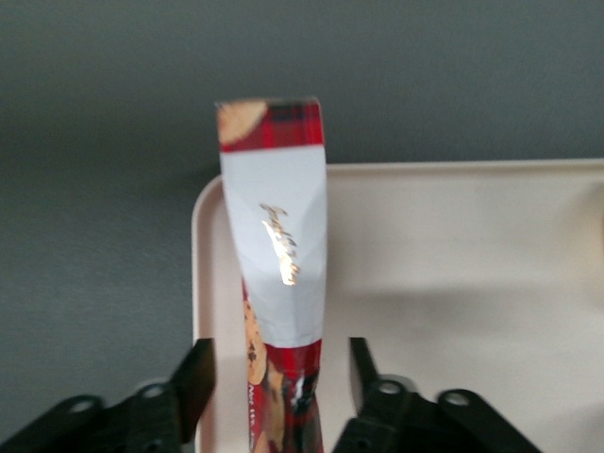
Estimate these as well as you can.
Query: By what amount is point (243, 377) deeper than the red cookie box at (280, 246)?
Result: 0.093 meters
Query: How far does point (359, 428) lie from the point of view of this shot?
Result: 0.087 meters
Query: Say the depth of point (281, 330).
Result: 0.130 meters
